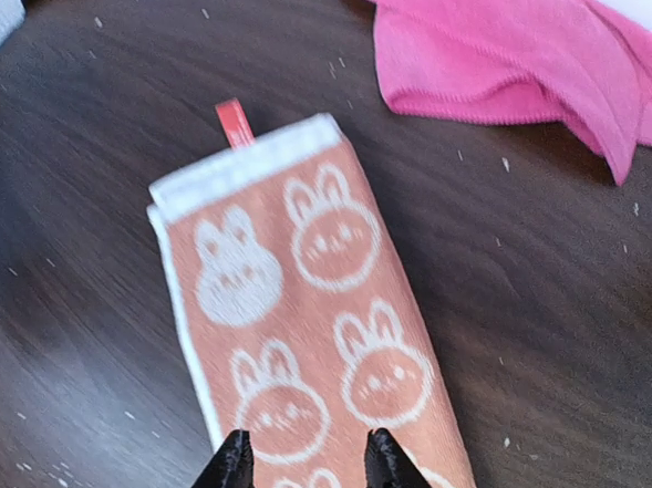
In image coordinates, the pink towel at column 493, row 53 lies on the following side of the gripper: right.
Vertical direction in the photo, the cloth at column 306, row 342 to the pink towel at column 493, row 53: up.
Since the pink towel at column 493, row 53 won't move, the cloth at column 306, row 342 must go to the right in the image to meet it.
